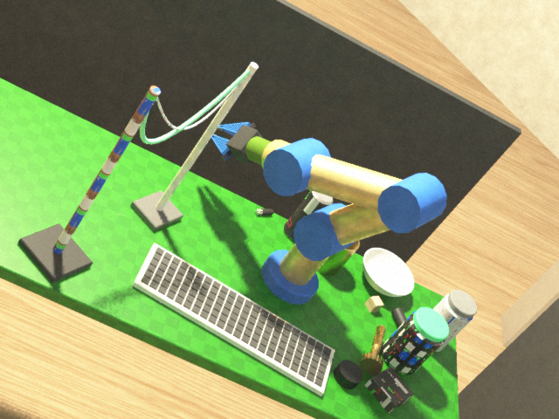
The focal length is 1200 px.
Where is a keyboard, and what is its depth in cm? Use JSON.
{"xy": [235, 319], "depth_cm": 237.6}
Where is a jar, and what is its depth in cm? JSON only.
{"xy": [415, 340], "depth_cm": 248.3}
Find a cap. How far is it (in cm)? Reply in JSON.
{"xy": [348, 374], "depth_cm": 242.4}
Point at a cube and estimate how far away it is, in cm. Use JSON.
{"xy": [374, 304], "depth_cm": 262.4}
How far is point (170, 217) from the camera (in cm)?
248.5
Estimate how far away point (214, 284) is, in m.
2.414
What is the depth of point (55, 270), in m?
2.221
